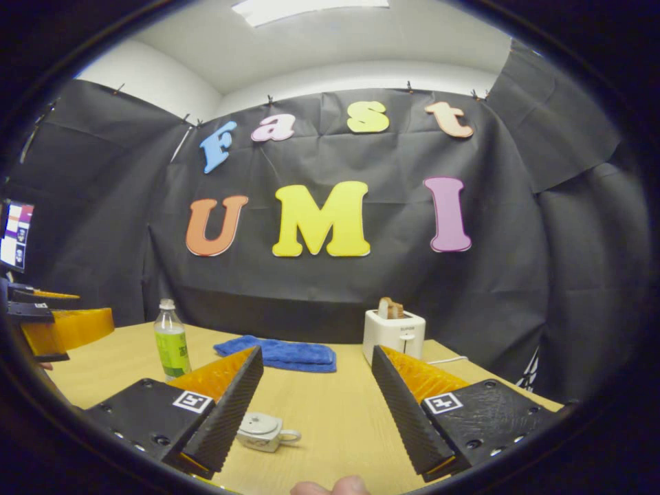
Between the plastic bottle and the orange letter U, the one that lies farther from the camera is the orange letter U.
